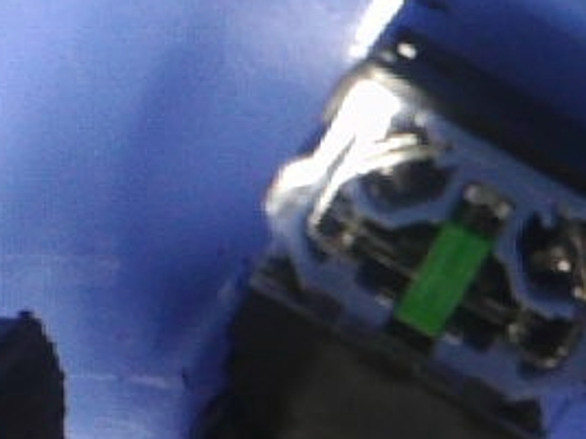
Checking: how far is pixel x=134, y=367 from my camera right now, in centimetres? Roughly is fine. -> I'd say 15 cm.
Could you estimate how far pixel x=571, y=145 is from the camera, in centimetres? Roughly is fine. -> Approximately 11 cm.
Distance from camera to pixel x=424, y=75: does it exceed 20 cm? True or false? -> false
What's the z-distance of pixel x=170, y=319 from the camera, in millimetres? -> Looks like 146 mm.
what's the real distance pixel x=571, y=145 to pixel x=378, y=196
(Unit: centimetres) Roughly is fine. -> It comes to 2 cm.
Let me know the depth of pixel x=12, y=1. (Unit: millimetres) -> Maybe 136 mm.
